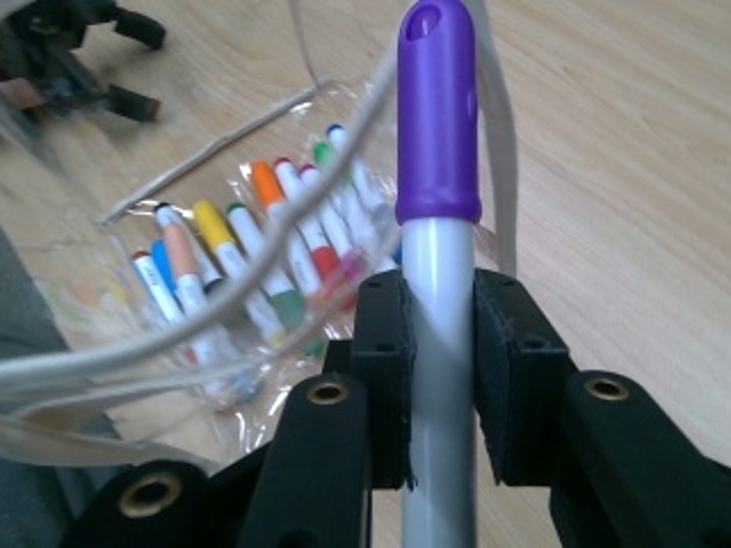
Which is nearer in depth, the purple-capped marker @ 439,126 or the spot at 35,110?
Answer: The purple-capped marker @ 439,126
